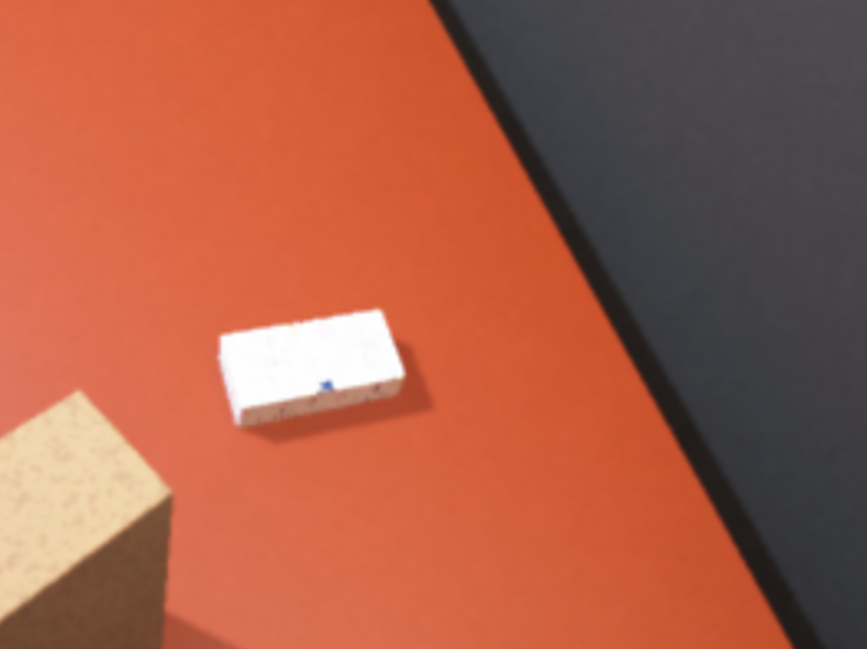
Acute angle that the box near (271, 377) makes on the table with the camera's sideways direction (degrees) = 20°
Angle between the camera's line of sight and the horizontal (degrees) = 53°
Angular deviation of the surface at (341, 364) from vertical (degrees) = 90°
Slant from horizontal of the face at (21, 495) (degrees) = 0°
